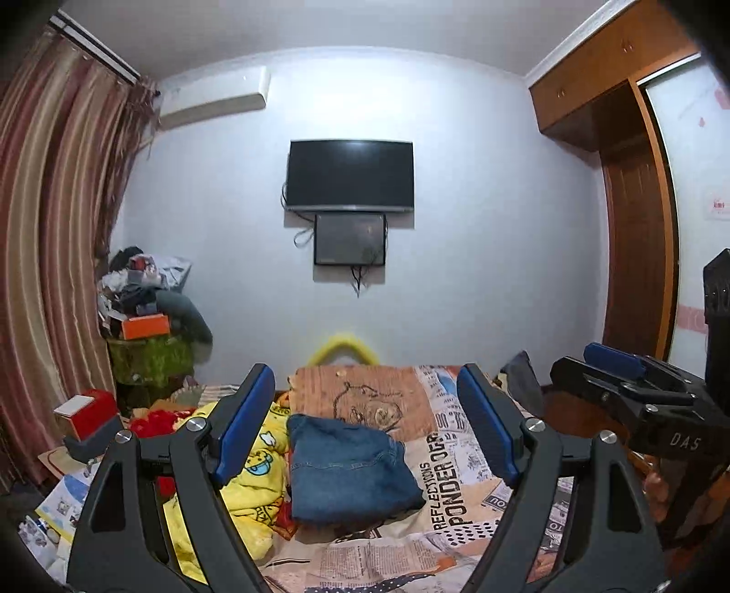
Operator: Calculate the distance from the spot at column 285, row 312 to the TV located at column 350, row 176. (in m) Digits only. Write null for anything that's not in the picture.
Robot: 0.88
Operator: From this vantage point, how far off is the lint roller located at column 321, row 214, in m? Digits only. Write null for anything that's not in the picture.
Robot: null
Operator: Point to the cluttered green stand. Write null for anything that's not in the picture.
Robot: column 146, row 356
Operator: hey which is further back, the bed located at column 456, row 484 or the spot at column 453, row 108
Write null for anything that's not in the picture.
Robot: spot at column 453, row 108
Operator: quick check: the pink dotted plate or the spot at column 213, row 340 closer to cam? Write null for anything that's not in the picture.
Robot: null
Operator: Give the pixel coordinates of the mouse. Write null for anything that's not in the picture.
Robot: null
